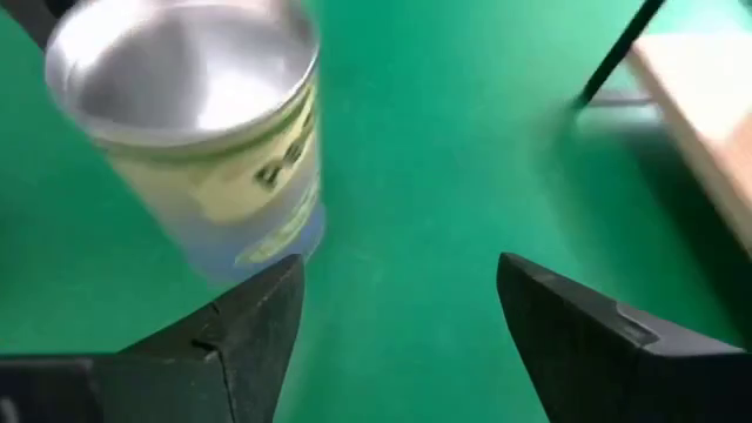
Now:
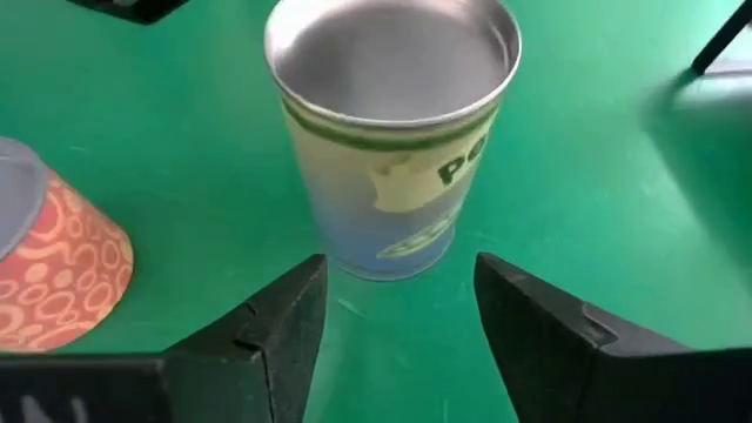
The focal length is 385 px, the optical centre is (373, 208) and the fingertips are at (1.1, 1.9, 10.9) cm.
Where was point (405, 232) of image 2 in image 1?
[252, 237]
